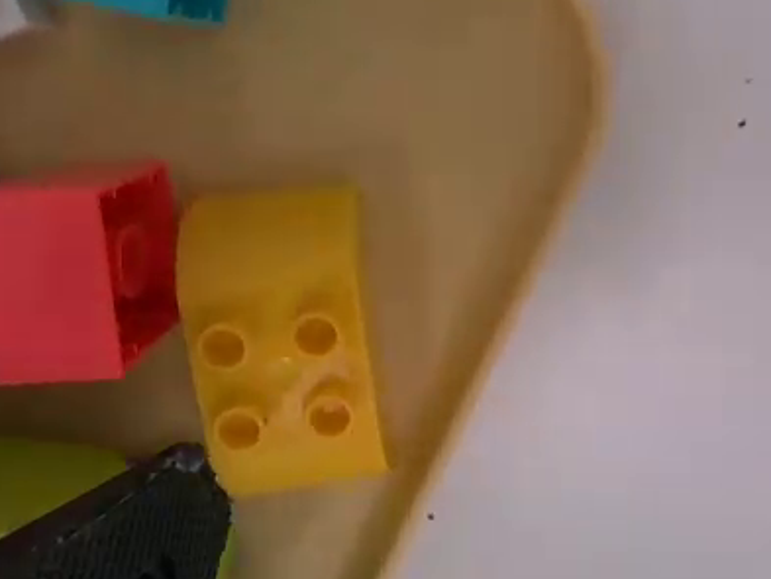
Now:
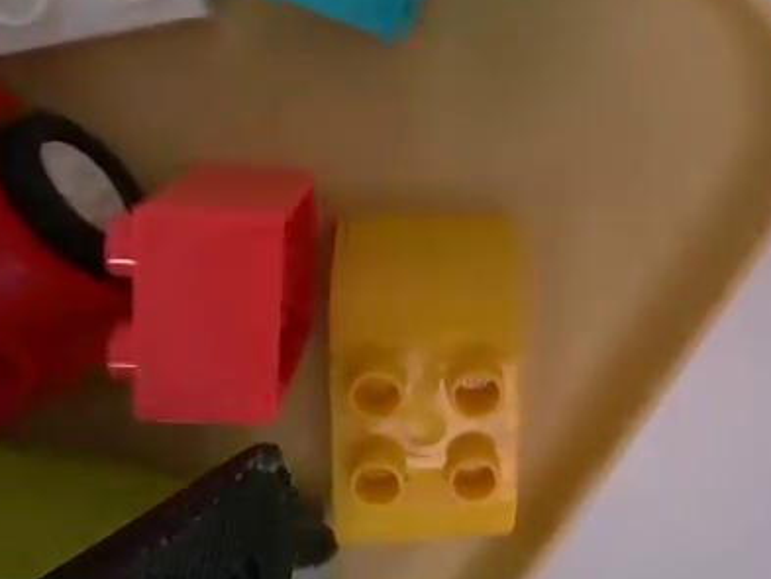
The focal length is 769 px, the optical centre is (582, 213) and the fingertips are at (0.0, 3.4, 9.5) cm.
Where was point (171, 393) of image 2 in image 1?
[23, 360]
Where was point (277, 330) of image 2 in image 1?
[111, 298]
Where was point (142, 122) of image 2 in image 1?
[1, 132]
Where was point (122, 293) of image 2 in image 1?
out of view
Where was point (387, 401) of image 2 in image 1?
[234, 353]
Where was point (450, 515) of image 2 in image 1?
[317, 454]
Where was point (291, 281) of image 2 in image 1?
[130, 256]
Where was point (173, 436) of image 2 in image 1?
[70, 409]
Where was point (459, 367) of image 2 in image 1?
[300, 317]
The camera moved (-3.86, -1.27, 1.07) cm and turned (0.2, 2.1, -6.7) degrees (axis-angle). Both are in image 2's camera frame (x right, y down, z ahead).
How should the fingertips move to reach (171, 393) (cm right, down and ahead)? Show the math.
Match in image 1: (23, 360)
Lens distortion: small
Corrected for the turn = (23, 360) rotated by (-0.2, -2.1, 6.7) degrees = (-36, 297)
Parallax in x = -36 - 171 = -207 px
Pixels from centre = -36 - 582 = -618 px
Depth = (focal length * move right - pixels from centre * move ahead) / parallax = (769 * (-3.86) - (-618) * 1.07) / (-207) = (-2968.34 - (-661.26)) / (-207) = -2307.08 / (-207) = 11.1 cm
Right of the camera = (x - centre x) * depth / focal length = (171 - 582) * 11.1 / 769 = -5.9 cm
Down from the camera = (y - centre y) * depth / focal length = (393 - 213) * 11.1 / 769 = 2.6 cm
Offset = (right, down, depth) - fingertips = (-5.9, 2.6, 11.1) - (0.0, 3.4, 9.5) = (-5.9, -0.8, 1.6) cm
Would the fingertips close on that exact spot? no
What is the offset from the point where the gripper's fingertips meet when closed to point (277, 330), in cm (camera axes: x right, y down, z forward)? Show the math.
Match in image 1: (111, 298)
Lens distortion: small
Corrected for the turn = (111, 298) rotated by (-0.2, -2.1, 6.7) degrees = (64, 244)
Parallax in x = 64 - 277 = -213 px
Pixels from centre = 64 - 582 = -518 px
Depth = (focal length * move right - pixels from centre * move ahead) / parallax = (769 * (-3.86) - (-518) * 1.07) / (-213) = (-2968.34 - (-554.26)) / (-213) = -2414.08 / (-213) = 11.3 cm
Right of the camera = (x - centre x) * depth / focal length = (277 - 582) * 11.3 / 769 = -4.5 cm
Down from the camera = (y - centre y) * depth / focal length = (330 - 213) * 11.3 / 769 = 1.7 cm
Offset = (right, down, depth) - fingertips = (-4.5, 1.7, 11.3) - (0.0, 3.4, 9.5) = (-4.5, -1.7, 1.8) cm
Would the fingertips close on that exact spot? no
